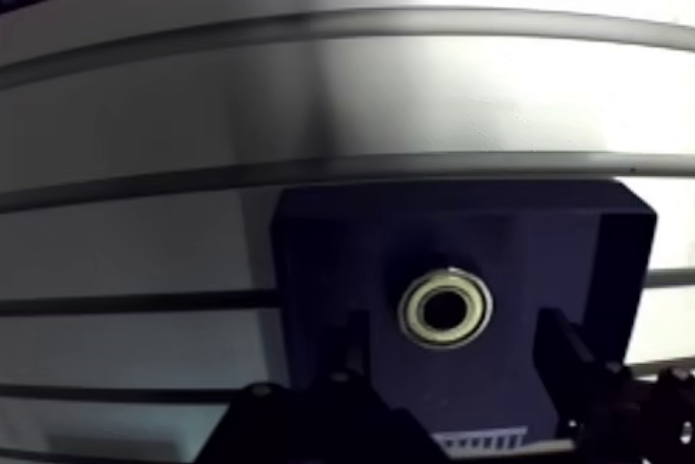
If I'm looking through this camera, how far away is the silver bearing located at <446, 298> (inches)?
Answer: It's 7.7 in away.
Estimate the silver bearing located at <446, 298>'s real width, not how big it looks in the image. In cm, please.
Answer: About 3.3 cm, judging by the image.
